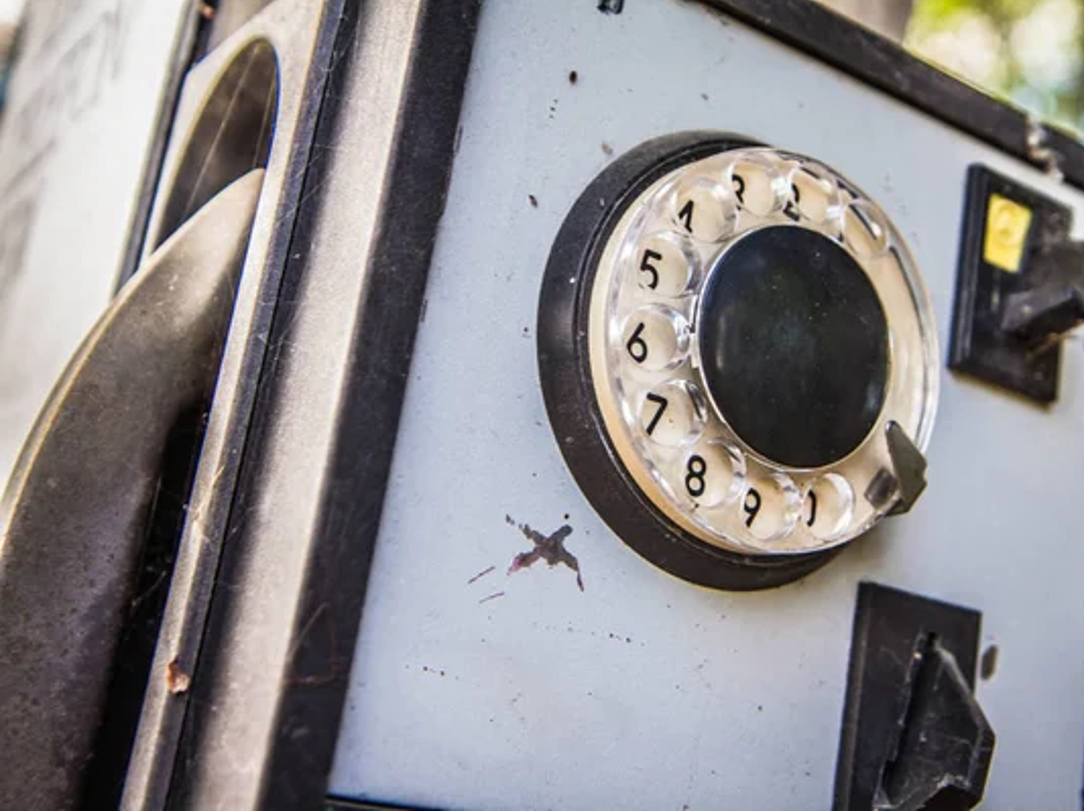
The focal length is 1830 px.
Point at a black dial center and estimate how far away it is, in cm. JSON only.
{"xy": [794, 346], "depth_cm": 33.6}
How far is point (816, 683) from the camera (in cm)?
35.4
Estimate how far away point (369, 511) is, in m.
0.302
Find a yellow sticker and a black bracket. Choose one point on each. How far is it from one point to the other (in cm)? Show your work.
Yellow sticker: pixel (1005, 232), depth ≈ 39.6 cm
Black bracket: pixel (1019, 285), depth ≈ 39.5 cm
Offset in the image plane ≈ 1.2 cm
Depth offset = 39.6 - 39.5 = 0.1 cm
Distance = √(offset in the image plane² + depth offset²) = √(1.2² + 0.1²) = 1.2 cm
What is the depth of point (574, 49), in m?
0.340
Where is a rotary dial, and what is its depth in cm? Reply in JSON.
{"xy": [761, 354], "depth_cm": 33.3}
